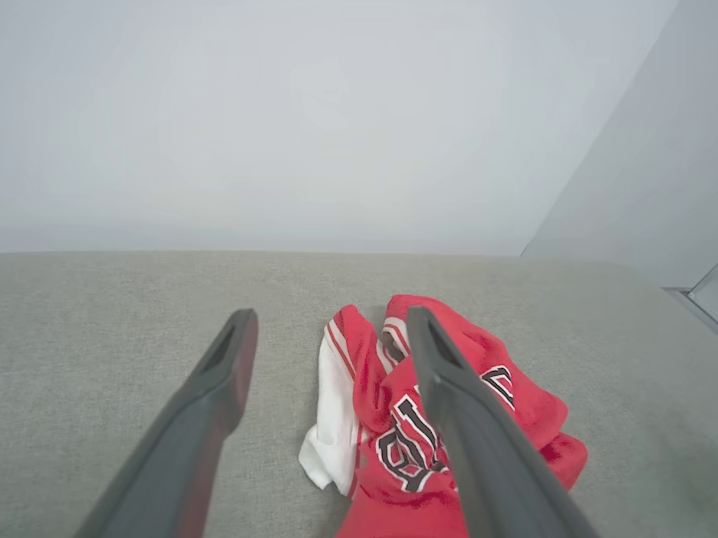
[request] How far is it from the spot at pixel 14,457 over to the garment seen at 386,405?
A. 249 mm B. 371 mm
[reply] A
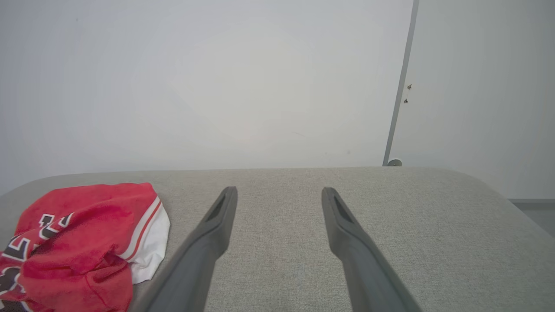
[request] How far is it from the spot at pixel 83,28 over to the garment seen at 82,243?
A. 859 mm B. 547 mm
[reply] B
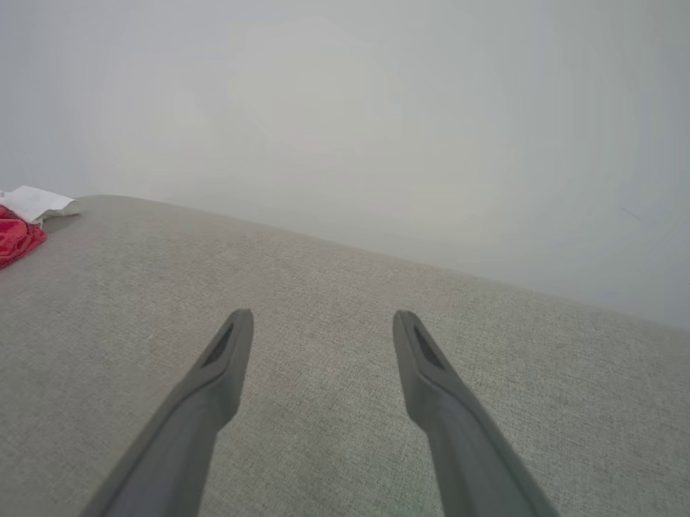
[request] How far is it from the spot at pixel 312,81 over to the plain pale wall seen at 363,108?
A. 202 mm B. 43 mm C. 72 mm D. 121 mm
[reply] C
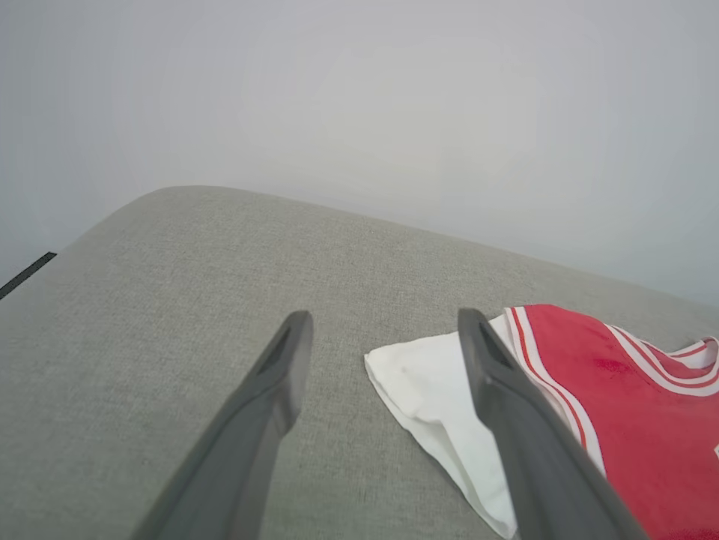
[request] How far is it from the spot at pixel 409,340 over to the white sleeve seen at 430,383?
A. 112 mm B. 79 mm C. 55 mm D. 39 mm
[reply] D
